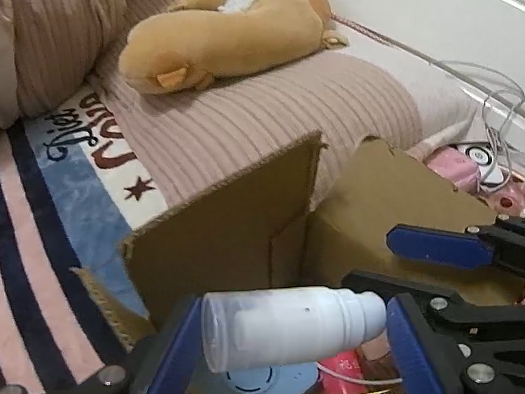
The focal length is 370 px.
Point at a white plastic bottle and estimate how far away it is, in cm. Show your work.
Location: (306, 323)
Edges: (291, 288), (296, 363)
Size in pixels = √((296 - 291)² + (363 - 288)²) = 75 px
Real size ≈ 2.4 cm
Distance from the camera = focal length · real size / size in pixels = 370 · 2.4 / 75 = 11.8 cm
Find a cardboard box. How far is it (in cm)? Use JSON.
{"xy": [252, 232], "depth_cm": 22.4}
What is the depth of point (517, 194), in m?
0.450
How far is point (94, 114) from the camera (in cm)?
51.1
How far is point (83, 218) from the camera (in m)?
0.374
